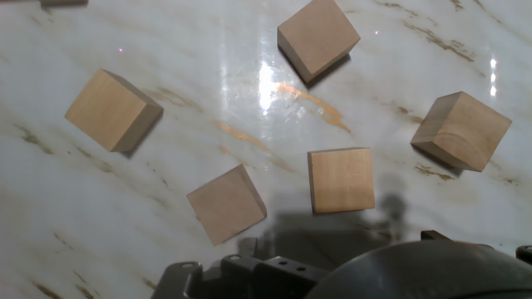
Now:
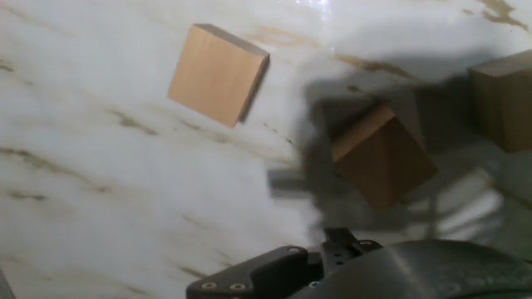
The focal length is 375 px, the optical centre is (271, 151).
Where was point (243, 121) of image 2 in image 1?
[129, 157]
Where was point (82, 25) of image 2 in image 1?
[19, 54]
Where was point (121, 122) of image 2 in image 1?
[25, 137]
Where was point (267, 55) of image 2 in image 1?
[160, 108]
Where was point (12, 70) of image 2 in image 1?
out of view
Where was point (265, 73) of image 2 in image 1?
[156, 122]
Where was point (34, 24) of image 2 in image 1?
out of view
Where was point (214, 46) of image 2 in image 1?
[112, 86]
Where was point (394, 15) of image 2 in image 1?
[260, 102]
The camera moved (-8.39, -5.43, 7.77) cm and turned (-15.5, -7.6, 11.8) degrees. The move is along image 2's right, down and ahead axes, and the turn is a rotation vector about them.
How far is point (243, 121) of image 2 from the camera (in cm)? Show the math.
Same point in image 1: (129, 157)
Lens distortion: small
Corrected for the turn = (129, 157) rotated by (15.5, 7.6, -11.8) degrees = (175, 80)
Parallax in x = 175 - 243 = -68 px
Pixels from centre = 175 - 271 = -96 px
Depth = (focal length · move right - pixels from centre · move ahead) / parallax = (375 · (-8.39) - (-96) · 7.77) / (-68) = (-3146.25 - (-745.92)) / (-68) = -2400.33 / (-68) = 35.3 cm
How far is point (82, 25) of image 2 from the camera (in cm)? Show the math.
Same point in image 1: (19, 54)
Lens distortion: small
Corrected for the turn = (19, 54) rotated by (15.5, 7.6, -11.8) degrees = (43, 1)
Parallax in x = 43 - 82 = -39 px
Pixels from centre = 43 - 271 = -228 px
Depth = (focal length · move right - pixels from centre · move ahead) / parallax = (375 · (-8.39) - (-228) · 7.77) / (-39) = (-3146.25 - (-1771.56)) / (-39) = -1374.69 / (-39) = 35.2 cm
